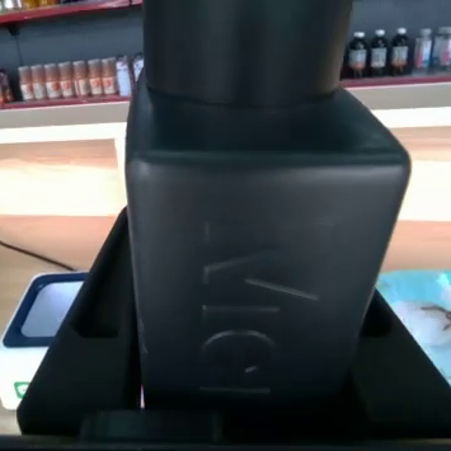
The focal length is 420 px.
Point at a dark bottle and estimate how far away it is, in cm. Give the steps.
Pixel: (399, 45)
Endpoints: (399, 28), (399, 74)
Size in pixels = 74 - 28 = 46 px
Physical size ≈ 16.8 cm
Depth = focal length × physical size / size in pixels = 420 × 16.8 / 46 = 153.4 cm
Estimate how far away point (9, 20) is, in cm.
187.8
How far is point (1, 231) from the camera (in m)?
0.638
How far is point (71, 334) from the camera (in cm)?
7.9
